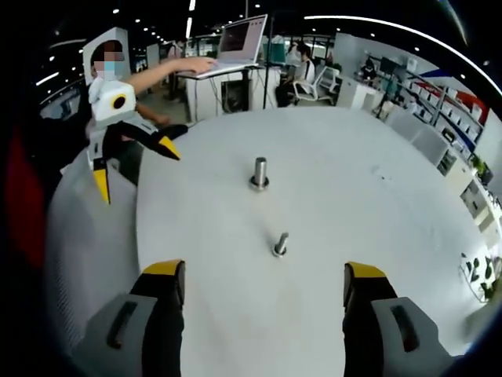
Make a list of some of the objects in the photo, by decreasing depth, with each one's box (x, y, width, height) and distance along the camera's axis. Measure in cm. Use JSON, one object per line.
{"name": "white office chair", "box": [319, 67, 21, 26], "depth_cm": 266.3}
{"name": "white desk", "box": [336, 76, 48, 35], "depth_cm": 234.5}
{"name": "white office chair", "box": [293, 66, 39, 38], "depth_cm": 207.5}
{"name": "silver metal bolt", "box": [249, 157, 20, 34], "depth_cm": 30.2}
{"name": "white desk", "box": [136, 108, 350, 269], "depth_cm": 28.7}
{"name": "silver metal bolt", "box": [272, 232, 17, 26], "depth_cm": 22.1}

